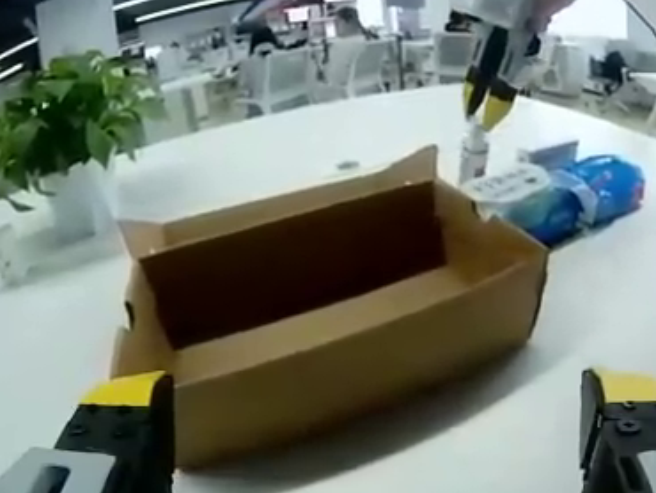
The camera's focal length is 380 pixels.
Query: What's the depth of the spot at 185,117 in this frame in millimeters? Leave out the unit.
Result: 2932
Query: Along the optical axis, what's the offset from the spot at 59,126 to the spot at 527,133 in millimeters? Leave out the unit.
Result: 256
Query: Work out how far the spot at 488,240 is from the spot at 185,117. (in millimeters) Leave out the unit.
Result: 3162
Query: Need the farther of the spot at 488,240 and the spot at 367,332 from the camera.
Result: spot at 488,240
Query: camera to the spot at 449,39 distance pls
(in millimeters) Leave out the unit.
Result: 2583
Query: Please report the distance between the lens and the spot at 589,48. (in millimeters) Leave out the unit.
Result: 3655
Query: What is the true 3D distance from the spot at 449,39 to the spot at 367,332 in millimeters? Leave out the unit.
Result: 3071
